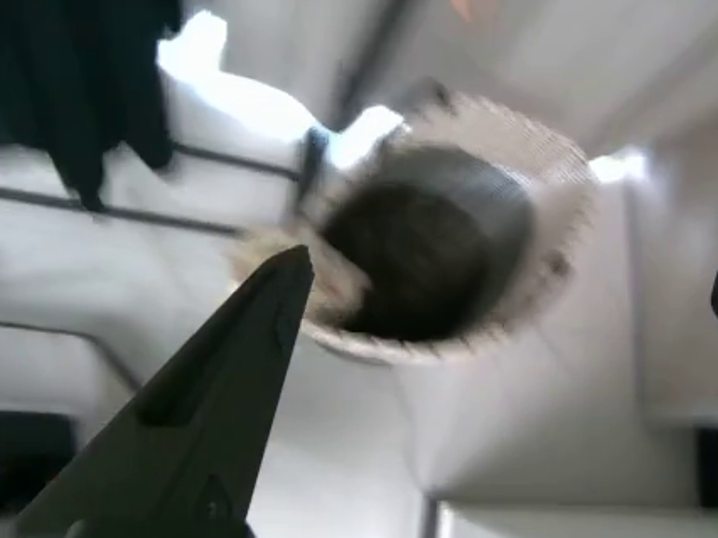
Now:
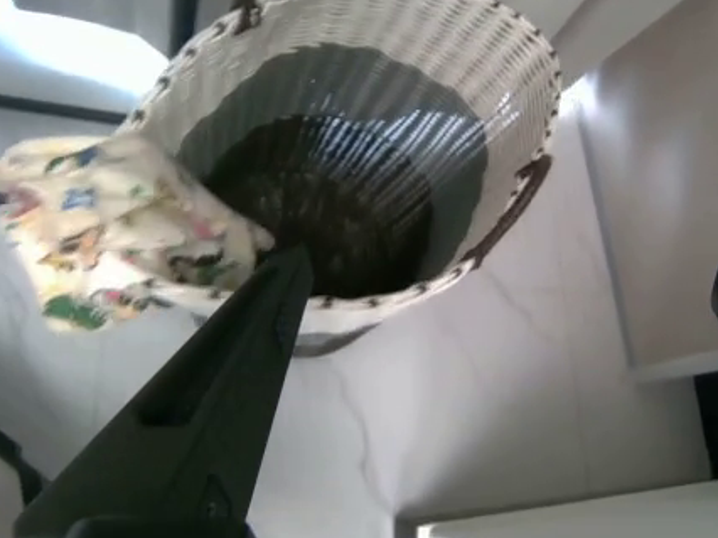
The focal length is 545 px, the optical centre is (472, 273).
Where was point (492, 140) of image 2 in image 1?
[539, 222]
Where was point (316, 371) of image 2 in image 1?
[381, 377]
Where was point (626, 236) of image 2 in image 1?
[652, 293]
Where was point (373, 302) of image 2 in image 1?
[435, 350]
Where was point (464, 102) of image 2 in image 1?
[521, 188]
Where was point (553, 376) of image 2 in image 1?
[571, 404]
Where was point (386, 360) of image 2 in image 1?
[436, 372]
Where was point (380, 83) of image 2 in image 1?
[459, 168]
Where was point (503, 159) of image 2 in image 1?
[544, 240]
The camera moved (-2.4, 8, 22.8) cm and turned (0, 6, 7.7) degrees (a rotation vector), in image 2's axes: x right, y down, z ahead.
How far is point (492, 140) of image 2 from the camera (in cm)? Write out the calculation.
Match in image 1: (539, 222)
Lens distortion: small
With the camera's turn undone = (539, 222) rotated by (0, -6, -7.7) degrees = (474, 218)
Parallax in y = 218 - 140 = 78 px
Pixels from centre = 218 - 273 = -55 px
Depth = (focal length · move down - pixels from centre · move ahead) / parallax = (545 · 8 - (-55) · 22.8) / 78 = (4360 - (-1254)) / 78 = 5614 / 78 = 72.0 cm
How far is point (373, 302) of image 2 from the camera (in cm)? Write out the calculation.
Match in image 1: (435, 350)
Lens distortion: small
With the camera's turn undone = (435, 350) rotated by (0, -6, -7.7) degrees = (388, 359)
Parallax in y = 359 - 302 = 57 px
Pixels from centre = 359 - 273 = 86 px
Depth = (focal length · move down - pixels from centre · move ahead) / parallax = (545 · 8 - 86 · 22.8) / 57 = (4360 - 1960.8) / 57 = 2399.2 / 57 = 42.1 cm
